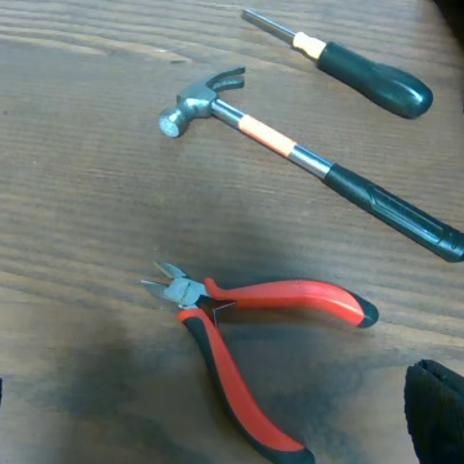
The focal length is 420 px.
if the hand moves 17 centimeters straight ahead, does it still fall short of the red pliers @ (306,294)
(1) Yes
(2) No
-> (2)
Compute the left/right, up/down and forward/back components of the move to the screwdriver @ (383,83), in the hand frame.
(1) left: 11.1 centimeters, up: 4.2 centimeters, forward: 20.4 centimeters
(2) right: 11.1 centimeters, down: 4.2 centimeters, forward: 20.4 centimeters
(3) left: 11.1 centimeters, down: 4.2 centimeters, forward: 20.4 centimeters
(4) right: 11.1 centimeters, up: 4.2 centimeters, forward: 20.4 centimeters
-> (4)
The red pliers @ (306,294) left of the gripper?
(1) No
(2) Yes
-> (1)
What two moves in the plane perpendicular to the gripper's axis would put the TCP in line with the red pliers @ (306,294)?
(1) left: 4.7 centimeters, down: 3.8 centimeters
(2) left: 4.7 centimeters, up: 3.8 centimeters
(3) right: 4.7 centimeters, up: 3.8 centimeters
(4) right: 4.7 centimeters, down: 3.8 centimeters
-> (4)
